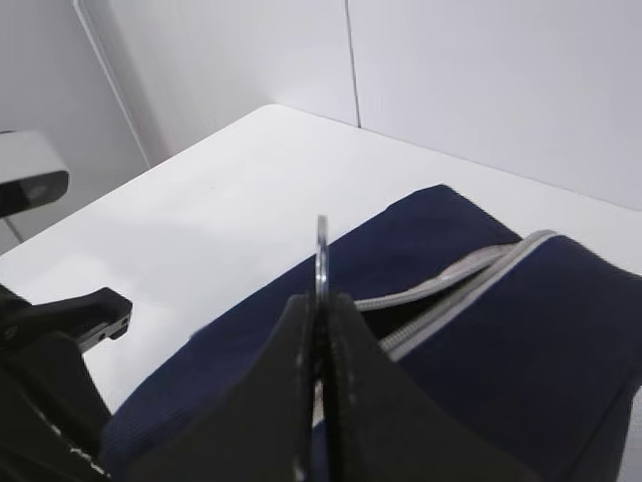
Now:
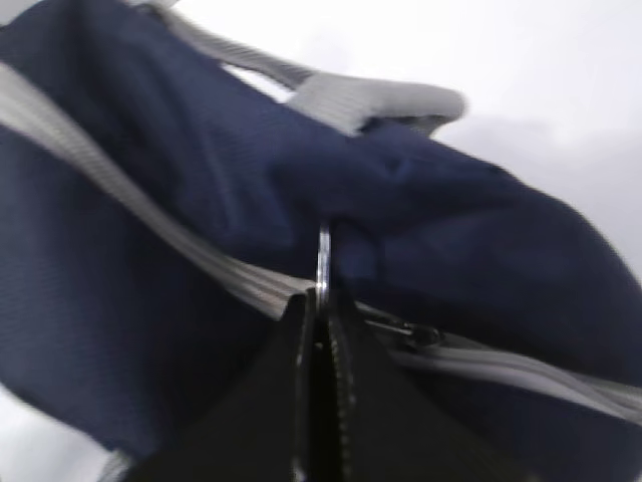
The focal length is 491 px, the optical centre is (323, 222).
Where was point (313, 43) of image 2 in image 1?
[309, 196]
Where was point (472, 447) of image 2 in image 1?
on the gripper
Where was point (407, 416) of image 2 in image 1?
on the gripper
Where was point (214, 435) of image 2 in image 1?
on the gripper
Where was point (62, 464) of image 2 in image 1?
out of view
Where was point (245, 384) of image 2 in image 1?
on the gripper
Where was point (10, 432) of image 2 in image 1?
out of view
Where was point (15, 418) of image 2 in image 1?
out of view
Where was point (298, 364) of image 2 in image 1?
on the gripper
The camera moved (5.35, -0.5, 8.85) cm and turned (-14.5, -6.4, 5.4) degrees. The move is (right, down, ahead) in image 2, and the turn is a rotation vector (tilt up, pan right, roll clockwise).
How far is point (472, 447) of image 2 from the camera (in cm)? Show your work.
Match in image 1: it moves with the camera, so can't triangulate
Depth ≈ 6.2 cm
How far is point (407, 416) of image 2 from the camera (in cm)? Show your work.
Match in image 1: it moves with the camera, so can't triangulate
Depth ≈ 7.0 cm
